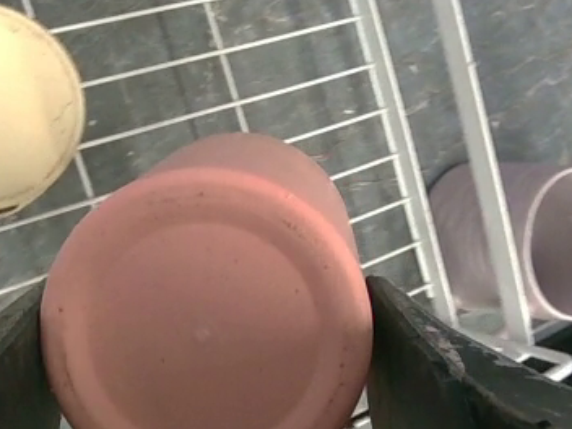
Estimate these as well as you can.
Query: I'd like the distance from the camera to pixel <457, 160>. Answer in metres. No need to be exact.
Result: About 0.45 m
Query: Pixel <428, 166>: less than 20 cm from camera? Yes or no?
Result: No
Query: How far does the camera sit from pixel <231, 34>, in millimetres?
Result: About 363 mm
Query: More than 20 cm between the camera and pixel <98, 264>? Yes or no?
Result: No
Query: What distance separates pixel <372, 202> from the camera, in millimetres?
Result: About 414 mm
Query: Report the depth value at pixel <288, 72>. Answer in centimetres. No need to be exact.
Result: About 38 cm
